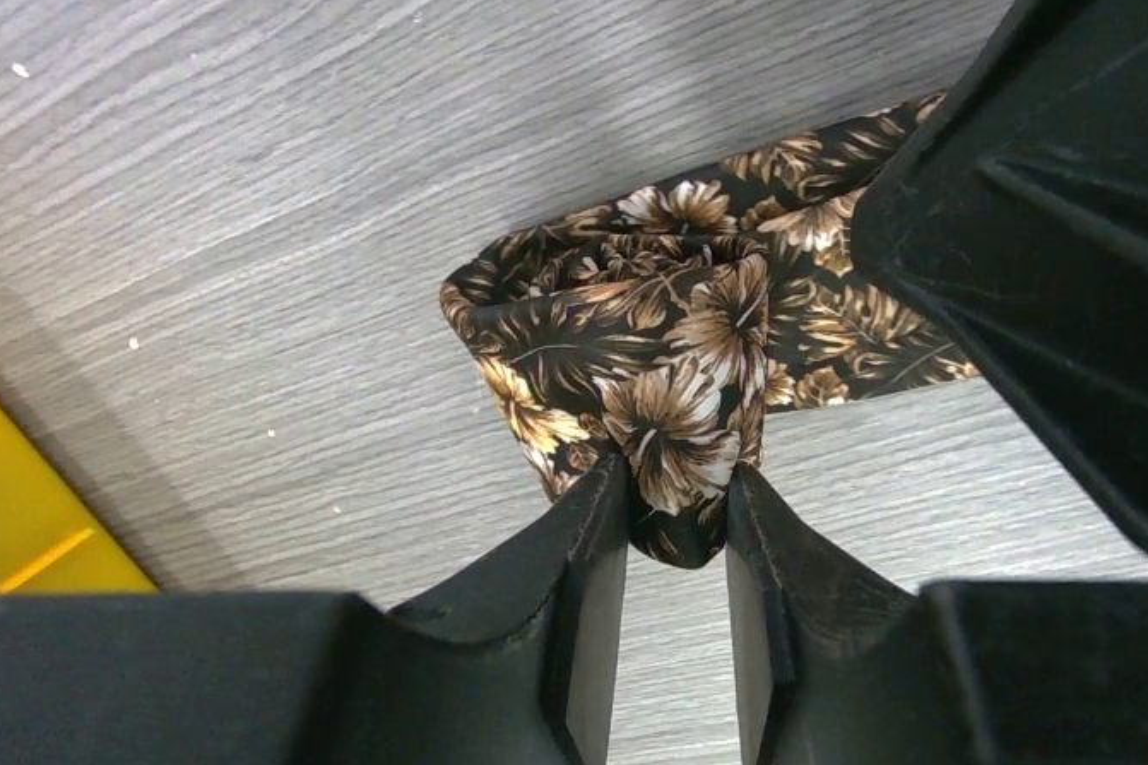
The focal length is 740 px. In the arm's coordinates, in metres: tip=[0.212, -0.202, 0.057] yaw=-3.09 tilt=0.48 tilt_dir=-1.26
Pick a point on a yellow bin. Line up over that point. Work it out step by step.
Yellow bin: at (38, 546)
Spot straight below the gripper: (674, 476)
Offset right in the image ~ -0.199 m
Offset up in the image ~ -0.056 m
Image right, in the arm's axes = (cos(yaw), sin(yaw)) = (cos(-3.09), sin(-3.09)) = (-0.999, -0.052)
Image up, in the arm's axes = (-sin(yaw), cos(yaw)) = (0.052, -0.999)
Move = offset right * image right + offset up * image up = -0.199 * (-0.999, -0.052) + (-0.056) * (0.052, -0.999) = (0.196, 0.066) m
Goal = tip + move = (0.212, -0.202) + (0.196, 0.066) = (0.408, -0.136) m
Length of the move = sqrt(0.196**2 + 0.066**2) = 0.207 m
Lined up to begin with (within 0.02 m)? 0.207 >= 0.02, so no
